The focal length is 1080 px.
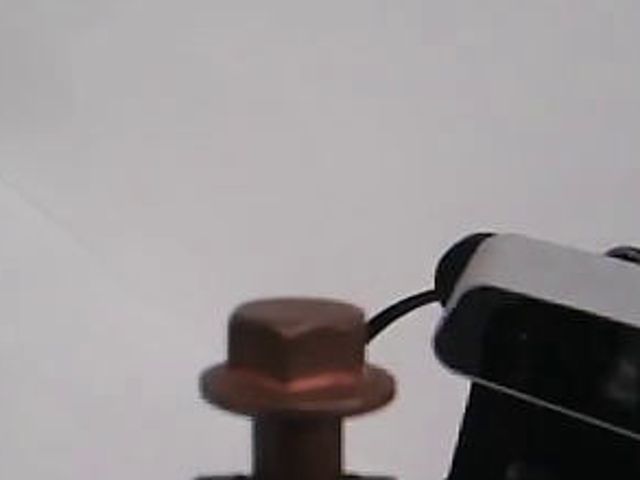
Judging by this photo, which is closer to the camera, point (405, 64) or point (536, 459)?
point (536, 459)

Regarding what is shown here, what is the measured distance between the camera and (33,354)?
637 mm

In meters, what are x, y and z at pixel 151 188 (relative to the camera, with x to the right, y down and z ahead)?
(-0.124, -0.038, 0.790)

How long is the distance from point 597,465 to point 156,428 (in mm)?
467

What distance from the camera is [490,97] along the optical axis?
0.704 m

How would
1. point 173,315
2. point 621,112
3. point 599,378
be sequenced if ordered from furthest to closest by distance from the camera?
point 173,315 > point 621,112 > point 599,378

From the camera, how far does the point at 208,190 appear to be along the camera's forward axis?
77.6cm

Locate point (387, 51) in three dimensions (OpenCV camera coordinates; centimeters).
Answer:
(4.5, -12.5, 72.0)

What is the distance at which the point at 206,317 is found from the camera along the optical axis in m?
0.791

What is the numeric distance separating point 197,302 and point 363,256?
0.133 metres

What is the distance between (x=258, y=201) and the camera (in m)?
0.765

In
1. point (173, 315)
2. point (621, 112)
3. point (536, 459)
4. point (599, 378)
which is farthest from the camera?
point (173, 315)

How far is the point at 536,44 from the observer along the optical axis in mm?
691

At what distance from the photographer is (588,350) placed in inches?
7.58

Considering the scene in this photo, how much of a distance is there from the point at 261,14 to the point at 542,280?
1.897 ft

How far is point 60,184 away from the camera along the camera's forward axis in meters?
0.813

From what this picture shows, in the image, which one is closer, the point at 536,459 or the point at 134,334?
the point at 536,459

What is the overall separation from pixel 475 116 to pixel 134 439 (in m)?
0.300

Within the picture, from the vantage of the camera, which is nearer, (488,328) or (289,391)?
(289,391)

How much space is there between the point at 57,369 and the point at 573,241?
1.100 feet

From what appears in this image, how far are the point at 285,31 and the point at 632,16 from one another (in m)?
0.225

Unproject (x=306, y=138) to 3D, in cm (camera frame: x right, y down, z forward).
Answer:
(-0.9, -7.0, 74.7)

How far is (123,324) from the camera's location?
74.5cm
